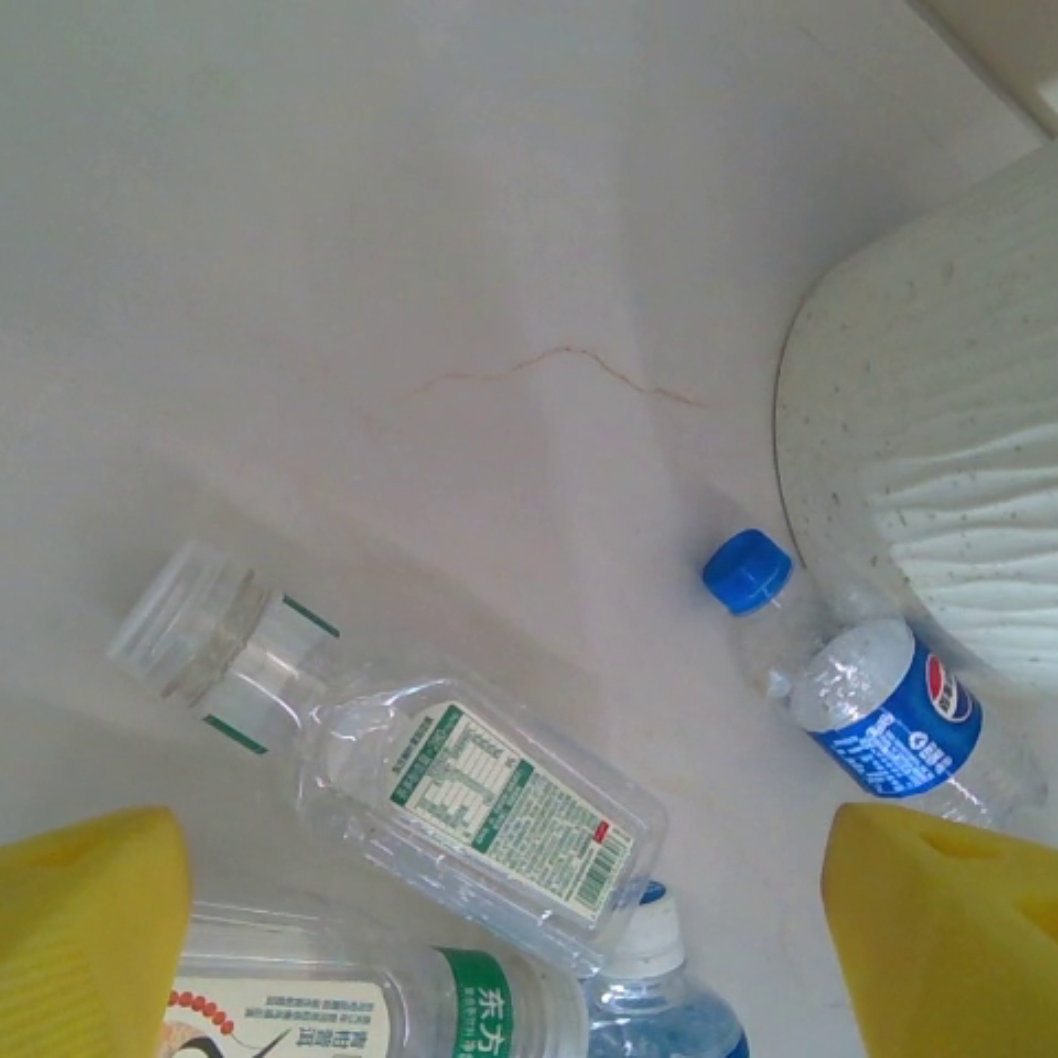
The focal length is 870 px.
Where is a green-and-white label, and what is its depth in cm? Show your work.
Pixel: (486, 799)
Edges: (479, 857), (543, 770)
Apparent size = √((543 − 479)² + (857 − 770)²) = 108 px
True size ≈ 2.8 cm
Distance = focal length × true size / apparent size = 870 × 2.8 / 108 = 22.6 cm
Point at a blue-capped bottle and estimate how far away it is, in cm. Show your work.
Pixel: (865, 684)
Edges: (722, 547), (1004, 823)
Apparent size = √((1004 − 722)² + (823 − 547)²) = 395 px
True size ≈ 15.3 cm
Distance = focal length × true size / apparent size = 870 × 15.3 / 395 = 33.7 cm
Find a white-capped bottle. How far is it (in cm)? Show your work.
Pixel: (428, 770)
Edges: (139, 606), (640, 894)
Apparent size = √((640 − 139)² + (894 − 606)²) = 578 px
True size ≈ 15.6 cm
Distance = focal length × true size / apparent size = 870 × 15.6 / 578 = 23.5 cm
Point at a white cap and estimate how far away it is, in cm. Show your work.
Pixel: (653, 946)
Edges: (636, 980), (676, 904)
Apparent size = √((676 − 636)² + (980 − 904)²) = 86 px
True size ≈ 2.6 cm
Distance = focal length × true size / apparent size = 870 × 2.6 / 86 = 26.3 cm
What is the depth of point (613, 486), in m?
0.327
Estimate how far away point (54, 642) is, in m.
0.235
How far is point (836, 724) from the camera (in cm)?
31.5
